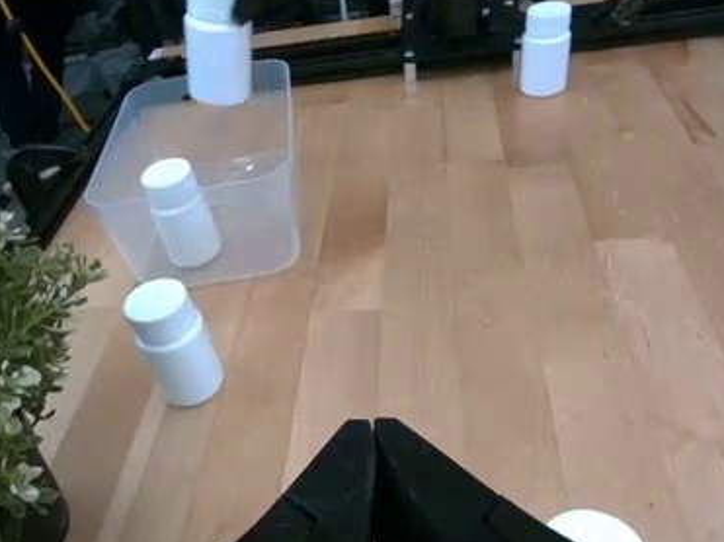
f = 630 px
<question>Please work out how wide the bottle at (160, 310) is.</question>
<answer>1.4in</answer>
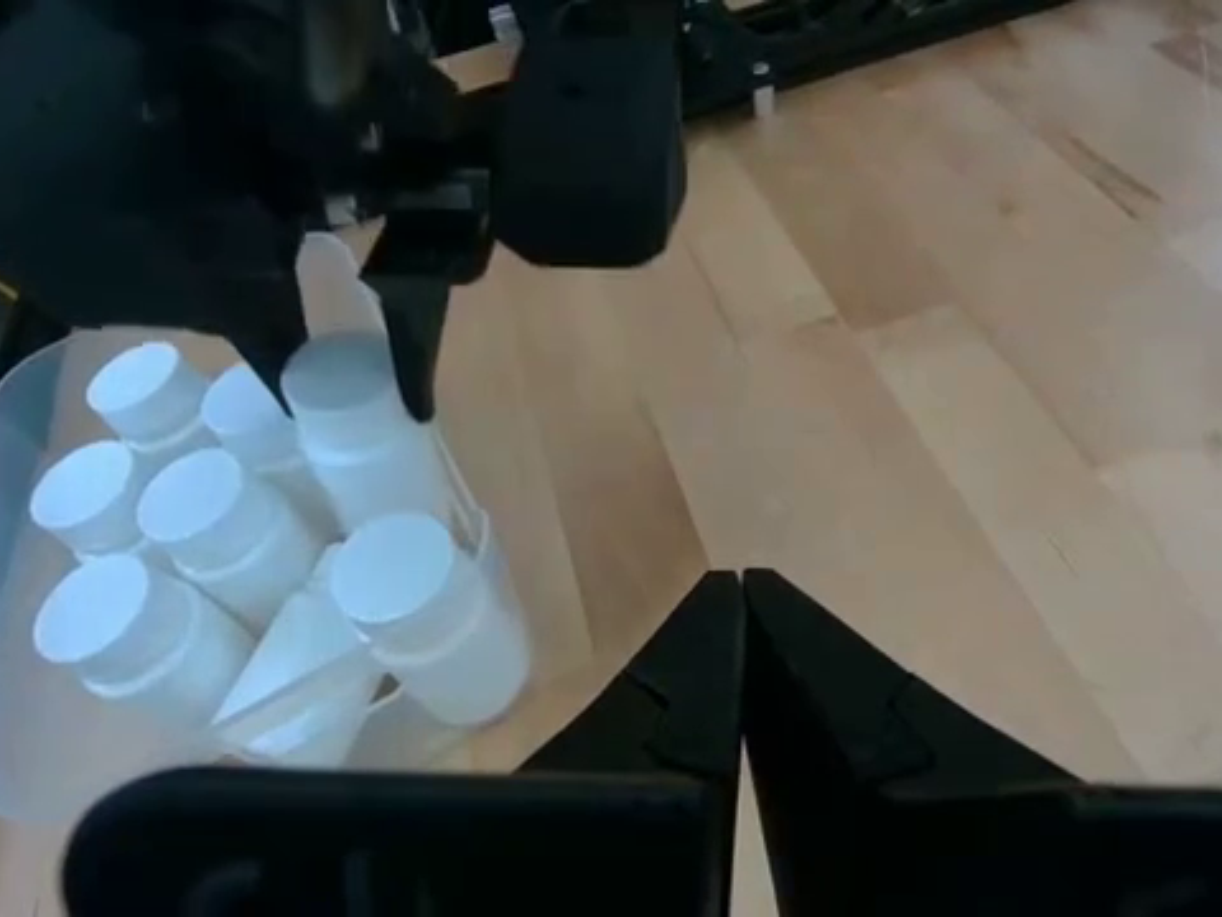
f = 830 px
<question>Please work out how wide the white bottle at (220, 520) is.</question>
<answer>1.4in</answer>
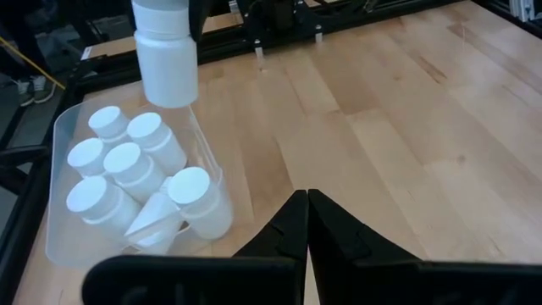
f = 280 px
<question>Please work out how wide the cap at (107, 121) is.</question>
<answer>1.3in</answer>
